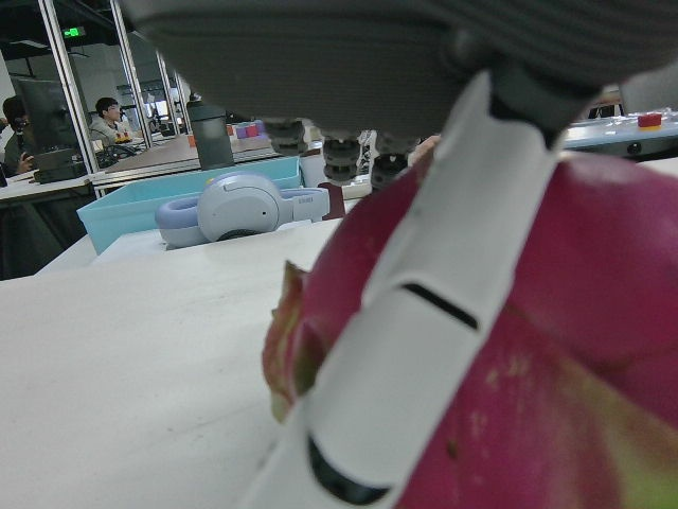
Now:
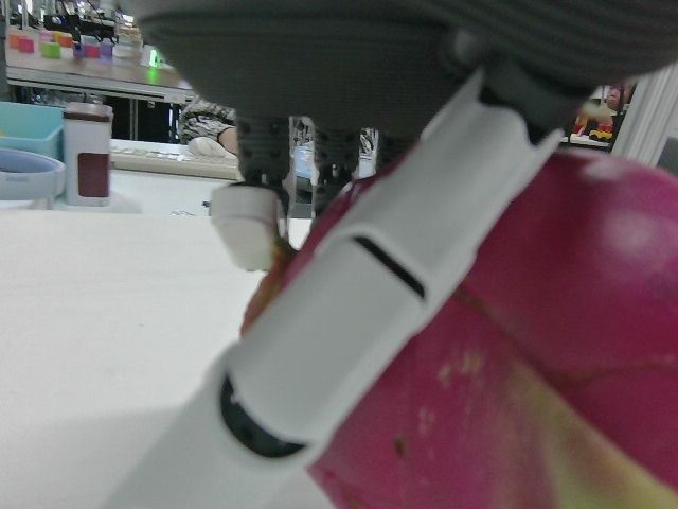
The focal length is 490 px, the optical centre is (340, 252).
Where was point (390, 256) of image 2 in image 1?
moved
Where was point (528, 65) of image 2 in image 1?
on the gripper
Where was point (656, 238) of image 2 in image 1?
moved
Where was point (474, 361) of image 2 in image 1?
moved
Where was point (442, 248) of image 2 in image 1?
moved
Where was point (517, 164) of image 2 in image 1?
moved
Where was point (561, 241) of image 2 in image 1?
moved
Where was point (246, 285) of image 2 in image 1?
hidden
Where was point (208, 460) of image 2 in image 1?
out of view
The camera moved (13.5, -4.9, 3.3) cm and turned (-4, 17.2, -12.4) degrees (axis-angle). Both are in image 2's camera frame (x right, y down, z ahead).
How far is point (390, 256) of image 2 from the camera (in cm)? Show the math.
Same point in image 1: it moved, so can't triangulate
Depth ≈ 6.5 cm
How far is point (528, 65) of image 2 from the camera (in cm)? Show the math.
Same point in image 1: it moves with the camera, so can't triangulate
Depth ≈ 6.6 cm
